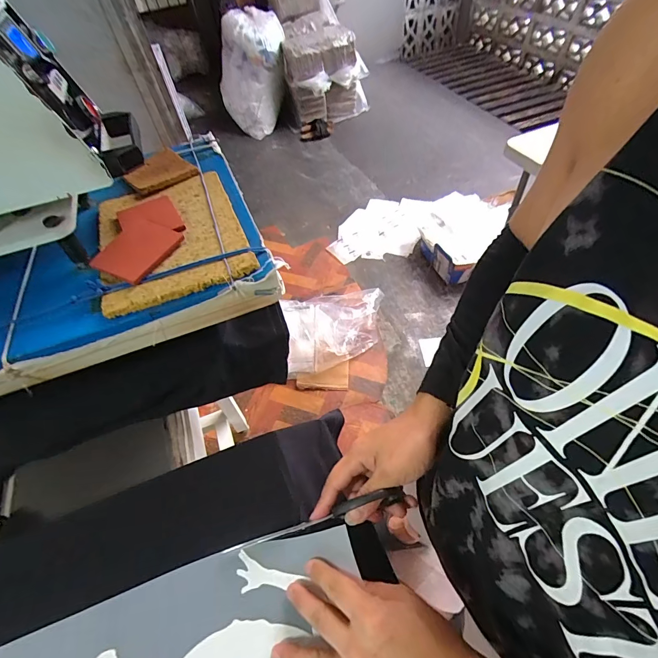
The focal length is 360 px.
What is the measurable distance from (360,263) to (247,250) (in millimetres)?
1650

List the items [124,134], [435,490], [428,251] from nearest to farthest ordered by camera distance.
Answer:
[435,490] → [124,134] → [428,251]

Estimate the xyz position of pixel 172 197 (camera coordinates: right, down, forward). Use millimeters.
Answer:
(-234, -197, 546)

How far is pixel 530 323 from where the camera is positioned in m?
0.22

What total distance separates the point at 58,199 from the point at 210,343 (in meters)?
0.25

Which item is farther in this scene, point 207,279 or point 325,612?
point 207,279

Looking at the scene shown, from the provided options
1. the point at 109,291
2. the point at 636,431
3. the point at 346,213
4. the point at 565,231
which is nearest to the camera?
the point at 636,431

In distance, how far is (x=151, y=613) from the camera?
1.134 ft

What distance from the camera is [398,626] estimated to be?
267 millimetres

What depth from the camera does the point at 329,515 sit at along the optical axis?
1.178ft

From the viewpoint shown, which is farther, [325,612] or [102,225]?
[102,225]

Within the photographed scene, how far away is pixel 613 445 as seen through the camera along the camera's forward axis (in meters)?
0.19

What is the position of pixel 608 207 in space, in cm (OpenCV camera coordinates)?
(13.7, -5.9, 17.9)

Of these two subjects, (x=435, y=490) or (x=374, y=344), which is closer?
(x=435, y=490)

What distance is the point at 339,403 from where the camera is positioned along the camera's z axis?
1.48 m

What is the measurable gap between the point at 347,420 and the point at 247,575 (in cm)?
109.3

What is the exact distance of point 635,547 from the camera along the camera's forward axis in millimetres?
182

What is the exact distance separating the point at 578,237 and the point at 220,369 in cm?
48.9

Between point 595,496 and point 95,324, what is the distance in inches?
18.78

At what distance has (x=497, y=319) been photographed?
25.3cm

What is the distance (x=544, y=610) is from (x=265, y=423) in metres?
1.27

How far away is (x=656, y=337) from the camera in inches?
6.17

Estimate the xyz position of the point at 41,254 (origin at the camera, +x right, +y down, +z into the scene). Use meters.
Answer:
(-0.344, -0.090, 0.436)
